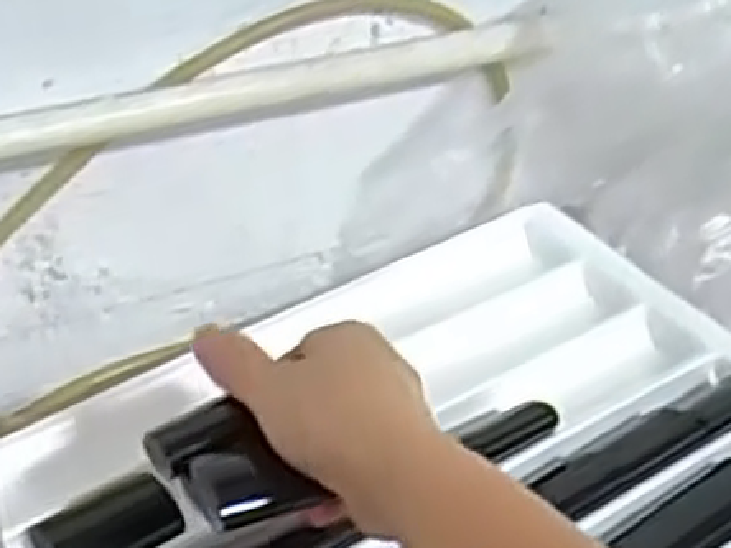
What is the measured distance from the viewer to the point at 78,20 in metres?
0.559

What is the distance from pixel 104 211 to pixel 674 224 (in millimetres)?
323

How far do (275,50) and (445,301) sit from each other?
0.191m

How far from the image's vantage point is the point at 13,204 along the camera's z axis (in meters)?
0.573

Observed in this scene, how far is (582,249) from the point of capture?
720 millimetres

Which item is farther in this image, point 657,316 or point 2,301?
point 657,316

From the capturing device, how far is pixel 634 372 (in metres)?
0.667

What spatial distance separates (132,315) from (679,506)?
28.5 cm

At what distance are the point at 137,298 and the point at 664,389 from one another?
0.276m

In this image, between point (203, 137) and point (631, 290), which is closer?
point (203, 137)

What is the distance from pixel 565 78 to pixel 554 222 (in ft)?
0.279

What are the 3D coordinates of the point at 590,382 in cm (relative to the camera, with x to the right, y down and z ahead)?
(11.8, 5.7, 66.7)

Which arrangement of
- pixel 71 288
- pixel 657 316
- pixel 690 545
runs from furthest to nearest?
pixel 657 316
pixel 71 288
pixel 690 545

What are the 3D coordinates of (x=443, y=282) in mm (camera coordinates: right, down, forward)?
(46, 5, 737)

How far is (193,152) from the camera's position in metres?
0.632

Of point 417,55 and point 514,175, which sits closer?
point 417,55

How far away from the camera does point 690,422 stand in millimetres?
586

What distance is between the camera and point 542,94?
70.9 cm

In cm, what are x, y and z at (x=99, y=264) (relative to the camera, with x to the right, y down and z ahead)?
(-13.4, -0.5, 62.1)

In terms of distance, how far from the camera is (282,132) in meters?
0.658

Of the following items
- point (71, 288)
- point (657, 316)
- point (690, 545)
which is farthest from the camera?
point (657, 316)

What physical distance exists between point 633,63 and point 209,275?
0.820ft

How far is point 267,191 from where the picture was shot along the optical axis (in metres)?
0.666
